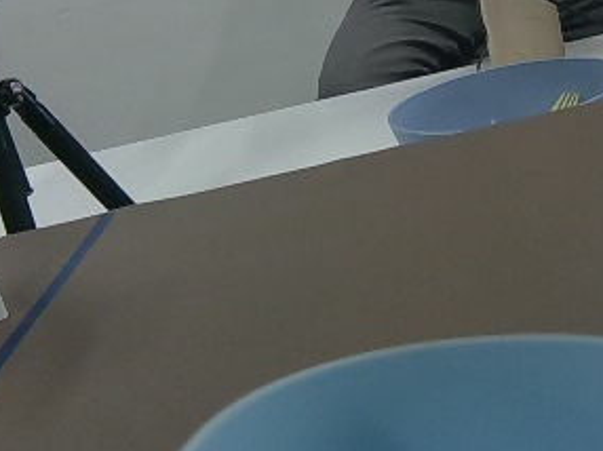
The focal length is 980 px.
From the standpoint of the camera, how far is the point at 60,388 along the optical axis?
18.48 inches

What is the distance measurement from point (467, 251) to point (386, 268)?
0.04m

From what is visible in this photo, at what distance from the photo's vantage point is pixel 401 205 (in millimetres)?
577

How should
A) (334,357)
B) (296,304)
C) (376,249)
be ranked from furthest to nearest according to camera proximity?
1. (376,249)
2. (296,304)
3. (334,357)

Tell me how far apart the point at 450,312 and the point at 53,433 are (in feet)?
0.57

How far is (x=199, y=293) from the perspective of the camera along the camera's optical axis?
1.744 feet

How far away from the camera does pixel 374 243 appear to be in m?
0.53

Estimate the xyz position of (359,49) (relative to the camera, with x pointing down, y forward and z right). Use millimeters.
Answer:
(-258, 1428, 84)

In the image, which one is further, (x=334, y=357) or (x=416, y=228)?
(x=416, y=228)

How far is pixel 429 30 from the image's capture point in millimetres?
1445

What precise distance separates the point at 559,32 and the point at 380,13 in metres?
0.33

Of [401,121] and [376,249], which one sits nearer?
[376,249]

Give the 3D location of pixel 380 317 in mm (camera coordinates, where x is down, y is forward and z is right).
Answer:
(41, 444, 36)

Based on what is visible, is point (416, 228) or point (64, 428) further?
point (416, 228)

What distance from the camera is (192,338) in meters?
0.48

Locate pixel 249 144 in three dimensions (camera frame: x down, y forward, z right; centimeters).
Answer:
(-10.2, 123.5, -6.4)

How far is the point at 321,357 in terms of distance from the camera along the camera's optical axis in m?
0.42

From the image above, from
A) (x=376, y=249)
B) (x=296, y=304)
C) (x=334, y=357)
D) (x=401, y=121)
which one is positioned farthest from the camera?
(x=401, y=121)

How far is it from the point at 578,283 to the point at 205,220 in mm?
296

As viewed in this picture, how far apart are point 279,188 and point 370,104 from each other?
629 millimetres

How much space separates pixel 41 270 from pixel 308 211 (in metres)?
0.17

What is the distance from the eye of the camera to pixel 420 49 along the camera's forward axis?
4.674 ft

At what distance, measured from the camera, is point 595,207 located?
19.48 inches
